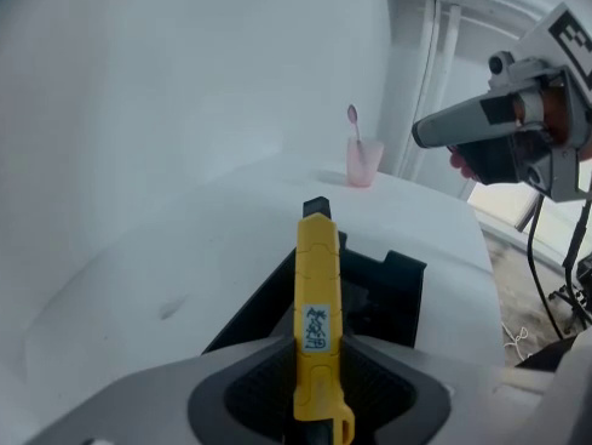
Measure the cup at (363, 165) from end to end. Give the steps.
Physical size ≈ 10.2 cm
Endpoints: (361, 186), (366, 138)
Apparent size = sqrt((366 - 361)^2 + (186 - 138)^2) = 48 px
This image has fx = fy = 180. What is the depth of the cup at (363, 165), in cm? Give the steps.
Depth = focal length * physical size / apparent size = 180 * 10.2 / 48 = 38.2 cm
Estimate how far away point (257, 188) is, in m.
0.375
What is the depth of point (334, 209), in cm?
33.2
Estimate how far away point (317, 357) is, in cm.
10.1
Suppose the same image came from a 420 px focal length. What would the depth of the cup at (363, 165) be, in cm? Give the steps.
Depth = focal length * physical size / apparent size = 420 * 10.2 / 48 = 89.2 cm
